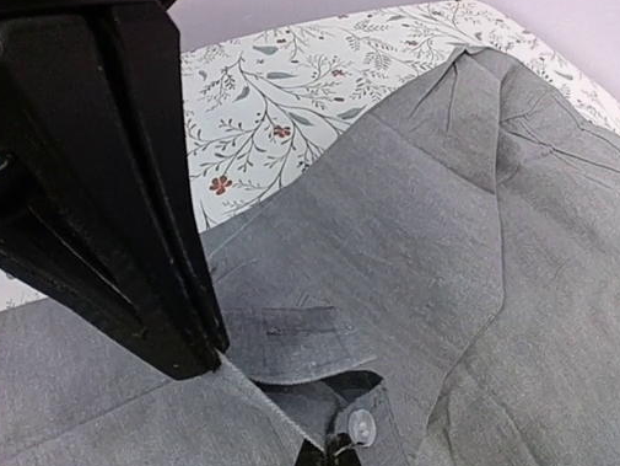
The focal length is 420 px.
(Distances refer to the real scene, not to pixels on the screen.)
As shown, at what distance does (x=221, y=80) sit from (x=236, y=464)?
0.355 meters

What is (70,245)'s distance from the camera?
0.091 meters

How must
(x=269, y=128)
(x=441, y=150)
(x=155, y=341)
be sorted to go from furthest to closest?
1. (x=269, y=128)
2. (x=441, y=150)
3. (x=155, y=341)

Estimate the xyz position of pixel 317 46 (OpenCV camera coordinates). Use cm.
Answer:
(0.7, -21.2, 44.4)

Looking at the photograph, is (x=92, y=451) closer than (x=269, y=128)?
Yes

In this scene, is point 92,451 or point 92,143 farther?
point 92,451

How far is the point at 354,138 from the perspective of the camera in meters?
0.333

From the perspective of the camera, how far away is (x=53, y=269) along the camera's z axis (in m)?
0.085

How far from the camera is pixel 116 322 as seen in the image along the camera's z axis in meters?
0.086

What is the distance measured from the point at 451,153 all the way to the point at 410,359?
175 mm

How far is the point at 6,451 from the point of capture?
0.653ft

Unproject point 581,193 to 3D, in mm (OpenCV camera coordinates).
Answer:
(231, -34, 305)

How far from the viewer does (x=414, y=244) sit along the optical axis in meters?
0.274

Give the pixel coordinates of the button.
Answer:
(360,424)

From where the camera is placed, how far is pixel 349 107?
37.3cm

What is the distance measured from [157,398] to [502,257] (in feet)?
0.803

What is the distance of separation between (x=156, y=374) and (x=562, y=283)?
0.910ft

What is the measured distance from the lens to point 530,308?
24.7cm
